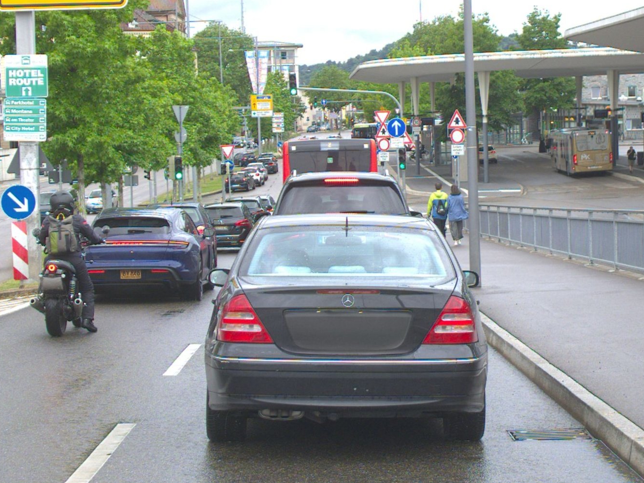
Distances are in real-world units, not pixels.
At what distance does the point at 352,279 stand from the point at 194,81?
58.8 m

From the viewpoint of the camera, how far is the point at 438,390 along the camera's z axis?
915 cm

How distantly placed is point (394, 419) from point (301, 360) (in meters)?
0.61

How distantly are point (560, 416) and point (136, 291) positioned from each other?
13174 millimetres

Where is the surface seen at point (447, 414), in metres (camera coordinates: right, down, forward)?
(0.69, 0.95, 9.15)

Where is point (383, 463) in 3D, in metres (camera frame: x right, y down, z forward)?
(0.35, 1.24, 9.32)

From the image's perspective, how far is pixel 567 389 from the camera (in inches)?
480

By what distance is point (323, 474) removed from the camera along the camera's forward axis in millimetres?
9227

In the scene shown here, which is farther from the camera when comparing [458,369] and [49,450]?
[49,450]

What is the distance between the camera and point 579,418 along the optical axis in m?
11.3

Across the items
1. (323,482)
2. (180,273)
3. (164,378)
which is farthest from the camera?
(180,273)

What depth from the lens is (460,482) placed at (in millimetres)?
8890

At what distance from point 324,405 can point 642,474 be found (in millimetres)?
1781

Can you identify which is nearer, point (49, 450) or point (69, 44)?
point (49, 450)

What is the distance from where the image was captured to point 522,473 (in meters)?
9.19

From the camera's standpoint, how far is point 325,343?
925 cm

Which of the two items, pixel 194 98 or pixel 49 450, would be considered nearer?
pixel 49 450

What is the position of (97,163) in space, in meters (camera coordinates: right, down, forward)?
(-6.61, -2.27, 48.69)

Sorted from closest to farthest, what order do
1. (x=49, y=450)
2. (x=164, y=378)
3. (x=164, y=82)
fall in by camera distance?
(x=49, y=450)
(x=164, y=378)
(x=164, y=82)

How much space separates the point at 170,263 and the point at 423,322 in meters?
14.7

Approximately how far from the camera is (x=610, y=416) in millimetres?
10352

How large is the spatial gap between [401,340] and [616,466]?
55.3 inches

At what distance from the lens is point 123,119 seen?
1571 inches
